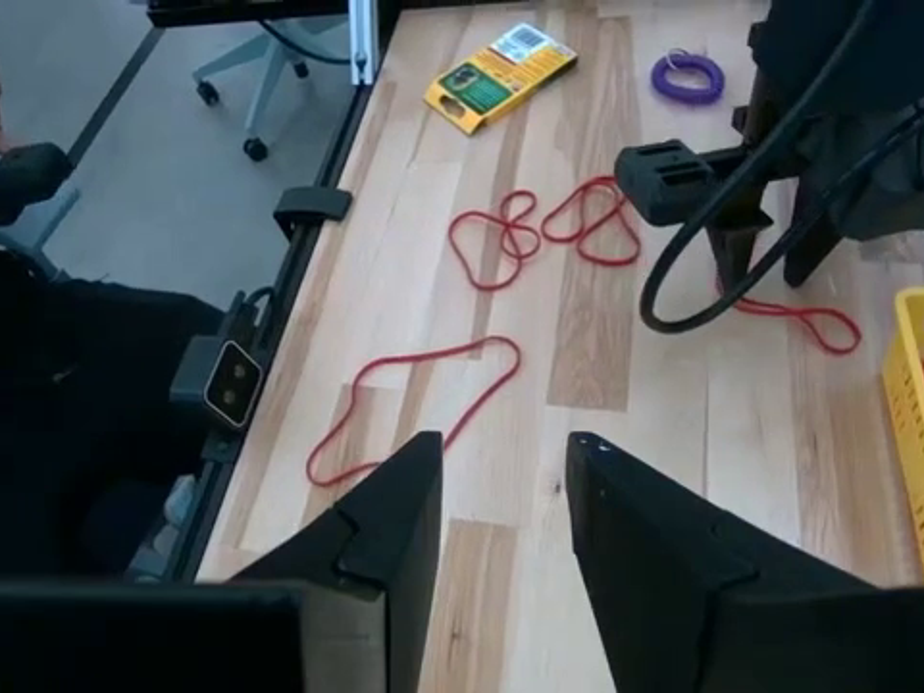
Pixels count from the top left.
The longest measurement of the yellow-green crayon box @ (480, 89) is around 114 millimeters.
